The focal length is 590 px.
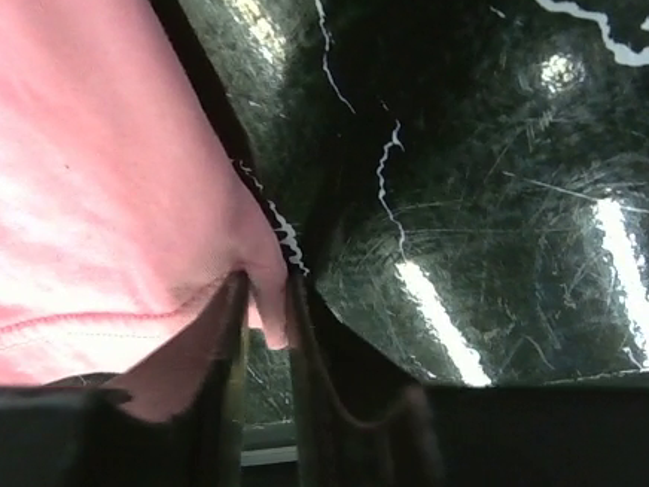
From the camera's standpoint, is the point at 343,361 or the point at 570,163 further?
the point at 570,163

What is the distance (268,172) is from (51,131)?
1.91 inches

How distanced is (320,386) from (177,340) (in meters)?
0.031

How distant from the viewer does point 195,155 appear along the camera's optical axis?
121 mm

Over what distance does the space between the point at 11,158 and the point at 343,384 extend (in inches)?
3.81

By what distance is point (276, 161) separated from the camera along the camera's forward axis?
126 millimetres

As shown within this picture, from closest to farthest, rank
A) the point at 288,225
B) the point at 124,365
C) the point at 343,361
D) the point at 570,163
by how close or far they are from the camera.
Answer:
the point at 343,361
the point at 570,163
the point at 288,225
the point at 124,365

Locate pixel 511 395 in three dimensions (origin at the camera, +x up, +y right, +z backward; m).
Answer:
(-0.009, 0.011, -0.036)

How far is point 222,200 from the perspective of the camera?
5.06 inches

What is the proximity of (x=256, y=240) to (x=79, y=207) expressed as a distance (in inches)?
1.70

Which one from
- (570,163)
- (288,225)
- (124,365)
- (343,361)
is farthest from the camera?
(124,365)

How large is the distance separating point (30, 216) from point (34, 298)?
0.029 m

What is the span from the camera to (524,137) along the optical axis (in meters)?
0.114

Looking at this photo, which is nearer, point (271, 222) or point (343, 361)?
point (343, 361)

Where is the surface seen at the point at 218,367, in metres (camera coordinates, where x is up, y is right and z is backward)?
(-0.019, -0.016, -0.089)

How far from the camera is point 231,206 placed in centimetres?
13.0

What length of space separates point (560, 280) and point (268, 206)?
0.224 feet

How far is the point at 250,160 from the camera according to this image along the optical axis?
0.127 meters

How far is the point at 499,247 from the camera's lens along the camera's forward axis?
0.436 ft

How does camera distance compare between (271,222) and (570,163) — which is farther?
(271,222)

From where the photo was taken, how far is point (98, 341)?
16.4 centimetres

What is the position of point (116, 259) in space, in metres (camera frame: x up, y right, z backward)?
(-0.004, -0.052, -0.143)

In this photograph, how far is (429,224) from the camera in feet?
0.432
